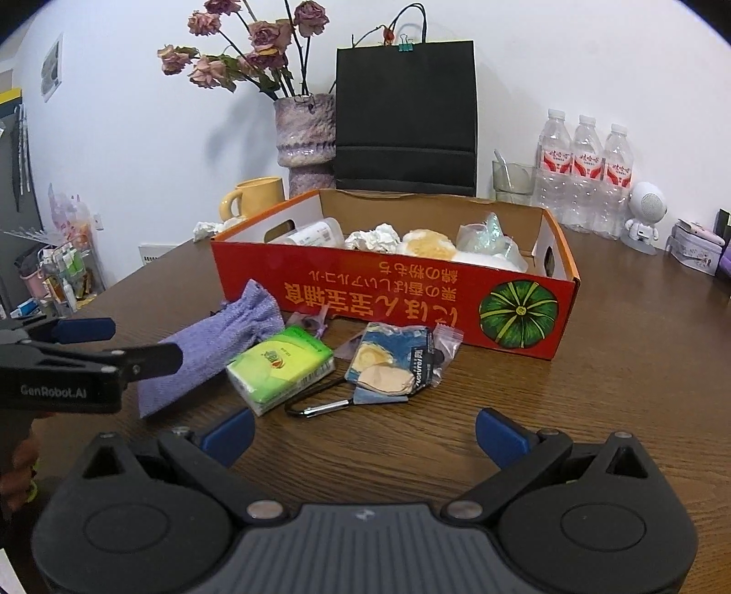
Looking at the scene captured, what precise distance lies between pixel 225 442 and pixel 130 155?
134.7 centimetres

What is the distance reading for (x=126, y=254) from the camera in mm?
1220

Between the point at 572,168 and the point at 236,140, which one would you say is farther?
the point at 236,140

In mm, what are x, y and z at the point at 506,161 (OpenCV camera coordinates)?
(277, -329, 570)

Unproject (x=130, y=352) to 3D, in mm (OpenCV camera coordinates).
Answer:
(-123, 13, 146)

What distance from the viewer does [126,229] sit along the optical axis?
1.133m

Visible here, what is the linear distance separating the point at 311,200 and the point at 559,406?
0.416 meters

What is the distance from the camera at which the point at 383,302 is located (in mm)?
272

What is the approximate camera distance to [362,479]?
174 millimetres

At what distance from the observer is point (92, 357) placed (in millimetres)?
124

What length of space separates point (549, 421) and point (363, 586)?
0.200 m

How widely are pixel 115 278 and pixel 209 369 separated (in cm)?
165.1

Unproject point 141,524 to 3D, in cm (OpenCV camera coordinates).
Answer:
(-4.0, 3.5, 4.3)

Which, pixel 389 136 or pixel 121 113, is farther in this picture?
pixel 121 113

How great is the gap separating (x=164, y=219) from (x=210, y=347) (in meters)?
1.057

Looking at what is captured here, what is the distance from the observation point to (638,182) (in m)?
0.444

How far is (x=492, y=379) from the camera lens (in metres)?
0.232

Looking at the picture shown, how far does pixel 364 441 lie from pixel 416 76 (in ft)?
1.838

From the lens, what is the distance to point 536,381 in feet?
0.743

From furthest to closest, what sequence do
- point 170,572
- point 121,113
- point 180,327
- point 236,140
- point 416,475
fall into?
point 121,113, point 236,140, point 180,327, point 416,475, point 170,572

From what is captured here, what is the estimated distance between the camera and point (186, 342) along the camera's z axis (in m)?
0.249

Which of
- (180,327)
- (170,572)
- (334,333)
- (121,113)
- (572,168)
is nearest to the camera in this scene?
(170,572)

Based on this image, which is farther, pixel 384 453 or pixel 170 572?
pixel 384 453
